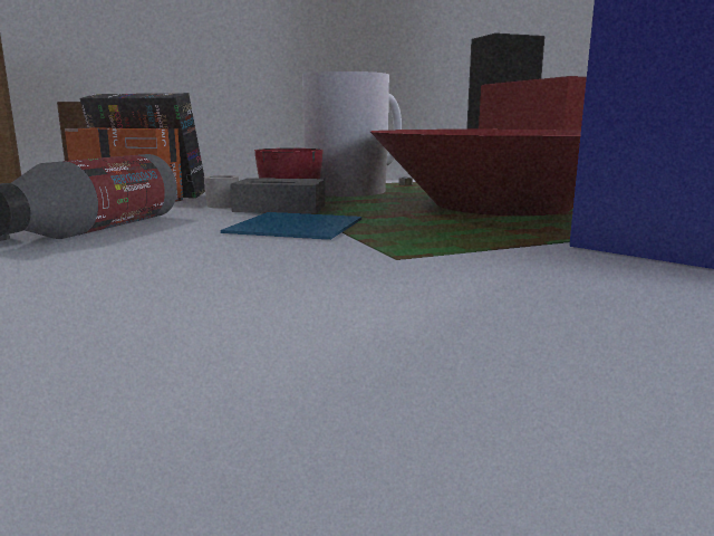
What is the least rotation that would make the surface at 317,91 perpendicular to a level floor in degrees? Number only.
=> 0
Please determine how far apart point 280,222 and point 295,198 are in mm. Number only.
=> 57
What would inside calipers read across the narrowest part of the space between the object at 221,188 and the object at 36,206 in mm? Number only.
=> 54
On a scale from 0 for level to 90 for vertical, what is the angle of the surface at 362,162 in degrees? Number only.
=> 88
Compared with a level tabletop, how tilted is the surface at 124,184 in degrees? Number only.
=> 72
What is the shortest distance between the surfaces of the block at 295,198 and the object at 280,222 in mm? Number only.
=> 9
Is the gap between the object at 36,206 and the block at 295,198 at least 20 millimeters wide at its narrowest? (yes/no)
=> yes
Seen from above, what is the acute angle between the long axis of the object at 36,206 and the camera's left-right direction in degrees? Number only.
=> 70
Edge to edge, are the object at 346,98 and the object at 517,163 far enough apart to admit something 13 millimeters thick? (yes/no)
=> no
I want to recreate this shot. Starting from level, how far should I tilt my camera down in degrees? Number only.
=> 15
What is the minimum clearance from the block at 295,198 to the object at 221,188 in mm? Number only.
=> 6
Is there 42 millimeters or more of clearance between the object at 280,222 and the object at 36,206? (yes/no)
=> yes
